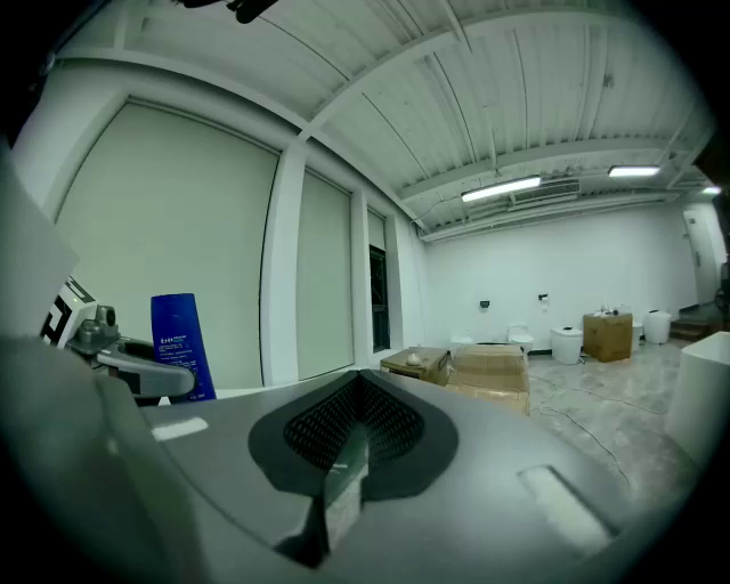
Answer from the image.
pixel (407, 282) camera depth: 8.7 feet.
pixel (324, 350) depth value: 5.1 feet.
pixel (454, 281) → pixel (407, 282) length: 4.3 feet.
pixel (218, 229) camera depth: 3.2 feet.
